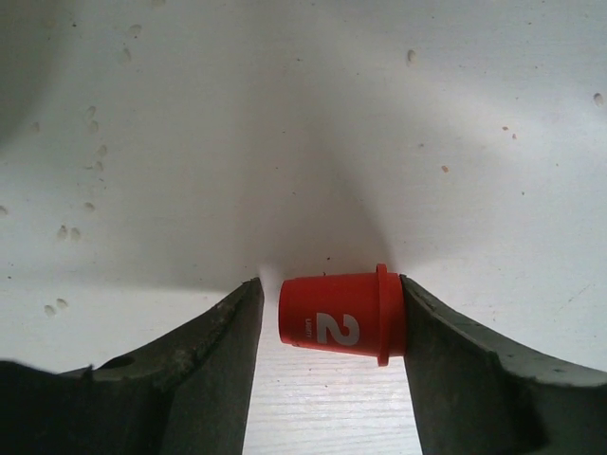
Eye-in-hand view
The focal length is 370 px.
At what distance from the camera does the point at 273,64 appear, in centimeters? 12.4 cm
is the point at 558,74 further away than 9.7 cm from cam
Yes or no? Yes
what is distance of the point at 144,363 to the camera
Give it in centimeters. 7.1 cm
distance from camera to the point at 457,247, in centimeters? 14.4 cm
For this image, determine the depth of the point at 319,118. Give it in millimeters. 129 mm
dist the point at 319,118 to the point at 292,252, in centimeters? 5.0 cm
